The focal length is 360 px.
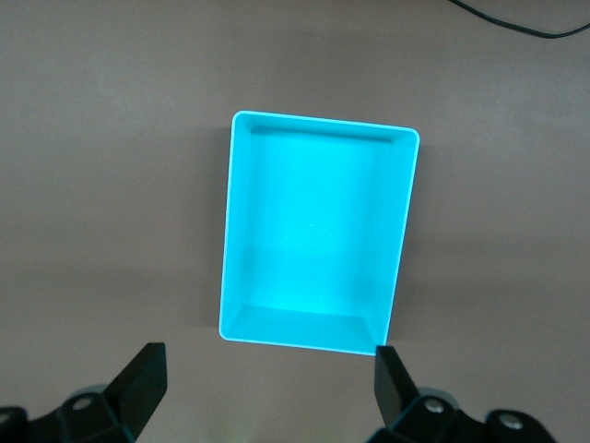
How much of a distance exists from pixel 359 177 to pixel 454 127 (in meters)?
0.161

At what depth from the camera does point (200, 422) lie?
2.130 ft

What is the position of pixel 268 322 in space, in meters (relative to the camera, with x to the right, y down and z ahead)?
(-0.045, 0.156, 0.558)

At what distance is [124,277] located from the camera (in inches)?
23.69

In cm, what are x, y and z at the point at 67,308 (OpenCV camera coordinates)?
(-39.9, 14.9, 61.4)

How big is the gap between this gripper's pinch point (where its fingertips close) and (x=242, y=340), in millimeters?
365

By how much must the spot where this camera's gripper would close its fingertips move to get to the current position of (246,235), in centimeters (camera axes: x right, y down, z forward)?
(-7.1, -3.9, 41.0)

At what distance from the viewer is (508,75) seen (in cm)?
52.7

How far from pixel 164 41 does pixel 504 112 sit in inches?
20.64

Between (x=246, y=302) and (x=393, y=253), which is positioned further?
(x=246, y=302)

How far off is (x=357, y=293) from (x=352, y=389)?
0.179m

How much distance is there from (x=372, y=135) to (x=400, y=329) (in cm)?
32.4

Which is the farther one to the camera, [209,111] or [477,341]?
[477,341]

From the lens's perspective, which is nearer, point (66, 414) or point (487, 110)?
point (66, 414)

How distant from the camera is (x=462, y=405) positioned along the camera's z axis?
0.625m

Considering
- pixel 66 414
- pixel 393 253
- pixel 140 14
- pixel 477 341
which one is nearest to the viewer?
pixel 66 414

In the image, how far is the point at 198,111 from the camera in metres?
0.549

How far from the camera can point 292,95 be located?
0.541 m

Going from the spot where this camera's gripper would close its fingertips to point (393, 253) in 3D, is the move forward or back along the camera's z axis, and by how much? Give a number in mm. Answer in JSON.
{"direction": "forward", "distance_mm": 325}

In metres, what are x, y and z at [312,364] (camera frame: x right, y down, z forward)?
(0.027, 0.246, 0.621)

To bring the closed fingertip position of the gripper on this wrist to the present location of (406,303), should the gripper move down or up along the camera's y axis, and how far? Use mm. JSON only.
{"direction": "down", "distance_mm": 74}

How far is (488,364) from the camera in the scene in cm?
60.9

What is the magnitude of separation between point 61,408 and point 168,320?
0.546m

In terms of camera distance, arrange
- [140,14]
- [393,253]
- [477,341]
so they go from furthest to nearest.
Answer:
1. [477,341]
2. [140,14]
3. [393,253]

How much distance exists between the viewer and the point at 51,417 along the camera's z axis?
10.2 cm

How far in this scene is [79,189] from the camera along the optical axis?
22.68 inches

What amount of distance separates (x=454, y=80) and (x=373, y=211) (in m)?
0.229
